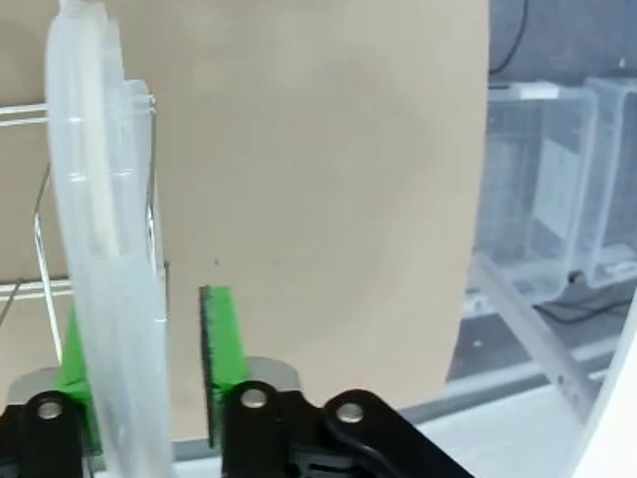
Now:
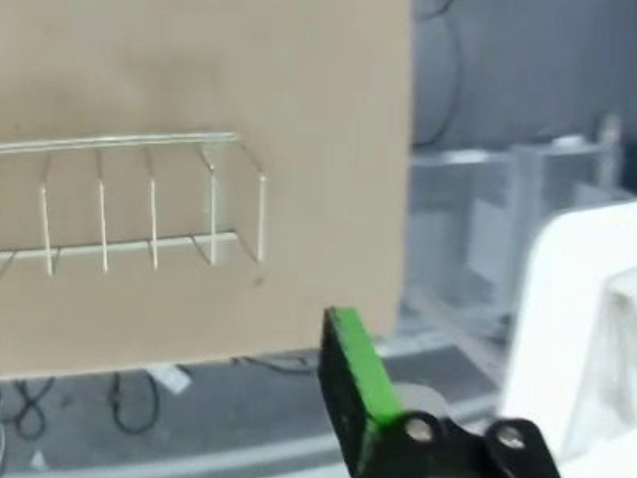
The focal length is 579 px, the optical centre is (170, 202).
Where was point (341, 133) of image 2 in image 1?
[358, 93]
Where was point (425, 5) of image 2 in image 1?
out of view
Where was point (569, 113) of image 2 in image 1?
out of view
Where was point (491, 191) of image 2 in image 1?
[563, 132]
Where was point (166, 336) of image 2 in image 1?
hidden
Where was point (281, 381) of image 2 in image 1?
hidden
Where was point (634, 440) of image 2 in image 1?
out of view
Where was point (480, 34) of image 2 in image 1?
out of view
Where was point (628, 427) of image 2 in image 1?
out of view
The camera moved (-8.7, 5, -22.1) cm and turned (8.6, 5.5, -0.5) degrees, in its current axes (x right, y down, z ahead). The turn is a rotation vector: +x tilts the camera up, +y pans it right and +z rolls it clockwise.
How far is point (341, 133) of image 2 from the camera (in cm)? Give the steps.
In image 1: (358, 93)
Lens distortion: too large to triangulate
Depth ≈ 48.0 cm
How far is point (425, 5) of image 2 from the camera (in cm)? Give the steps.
In image 1: out of view, so can't triangulate
Depth ≈ 134.8 cm
